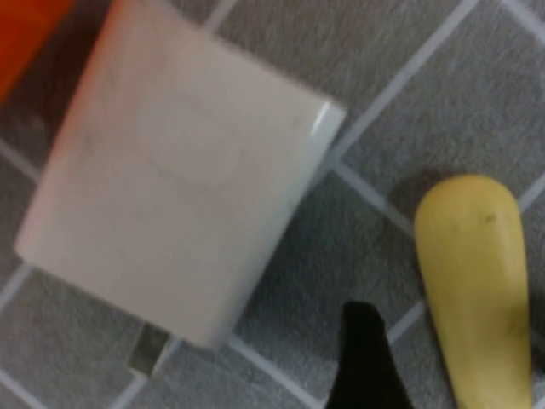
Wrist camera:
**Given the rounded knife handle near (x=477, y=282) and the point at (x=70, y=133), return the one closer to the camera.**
point at (x=70, y=133)

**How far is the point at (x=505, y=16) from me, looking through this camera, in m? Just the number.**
0.127

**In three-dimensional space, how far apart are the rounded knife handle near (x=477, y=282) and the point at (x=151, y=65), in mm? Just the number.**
85

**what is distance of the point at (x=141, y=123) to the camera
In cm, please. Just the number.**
9.4

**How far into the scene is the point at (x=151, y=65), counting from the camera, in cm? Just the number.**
9.3

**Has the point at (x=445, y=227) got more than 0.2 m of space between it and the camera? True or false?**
False.

